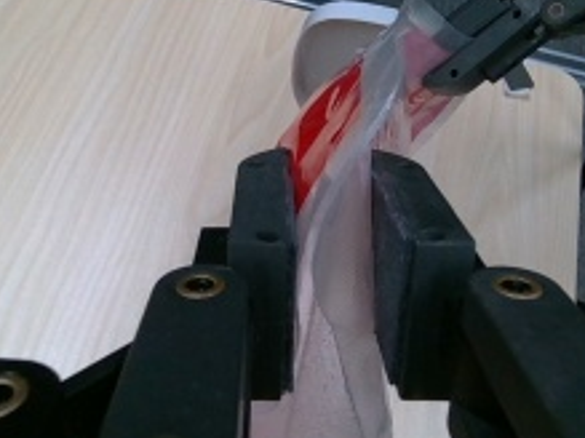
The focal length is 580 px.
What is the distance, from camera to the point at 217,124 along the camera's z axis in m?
0.434

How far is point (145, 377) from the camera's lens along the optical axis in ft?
0.199

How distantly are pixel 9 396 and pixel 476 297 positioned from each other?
0.185 feet

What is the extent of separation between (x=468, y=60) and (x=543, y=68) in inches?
12.06

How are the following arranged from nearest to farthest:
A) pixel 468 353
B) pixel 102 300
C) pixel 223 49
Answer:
pixel 468 353 < pixel 102 300 < pixel 223 49

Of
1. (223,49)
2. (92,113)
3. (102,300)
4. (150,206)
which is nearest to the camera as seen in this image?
(102,300)

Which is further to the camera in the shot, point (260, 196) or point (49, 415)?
point (260, 196)

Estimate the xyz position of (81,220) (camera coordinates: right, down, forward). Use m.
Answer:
(-0.144, 0.001, 0.397)

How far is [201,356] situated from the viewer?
64 mm

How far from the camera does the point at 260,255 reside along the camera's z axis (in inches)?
3.26

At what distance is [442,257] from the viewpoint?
0.083 meters

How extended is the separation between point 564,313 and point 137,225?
1.162 ft

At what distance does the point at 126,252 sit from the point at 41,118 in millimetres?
131

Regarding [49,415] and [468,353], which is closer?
[49,415]

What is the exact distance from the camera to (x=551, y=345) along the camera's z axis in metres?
0.065

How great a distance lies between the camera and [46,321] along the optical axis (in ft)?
1.203

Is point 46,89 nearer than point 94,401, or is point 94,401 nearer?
point 94,401

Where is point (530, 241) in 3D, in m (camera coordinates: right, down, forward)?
(0.165, 0.016, 0.404)

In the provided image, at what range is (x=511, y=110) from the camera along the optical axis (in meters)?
0.451

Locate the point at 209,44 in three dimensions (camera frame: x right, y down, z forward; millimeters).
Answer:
(-67, -142, 466)

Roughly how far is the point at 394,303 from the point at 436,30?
0.146 m

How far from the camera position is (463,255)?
0.083 m

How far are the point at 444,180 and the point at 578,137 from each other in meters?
0.116
